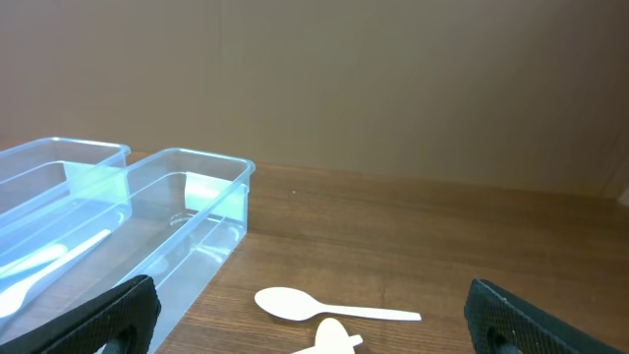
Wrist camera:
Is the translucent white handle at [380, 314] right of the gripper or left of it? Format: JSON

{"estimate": "right"}

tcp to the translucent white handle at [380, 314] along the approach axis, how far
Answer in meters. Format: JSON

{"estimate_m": 0.163}

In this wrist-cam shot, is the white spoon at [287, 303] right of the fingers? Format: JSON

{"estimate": false}

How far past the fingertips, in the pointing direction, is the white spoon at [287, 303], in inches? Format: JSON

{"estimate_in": 6.3}

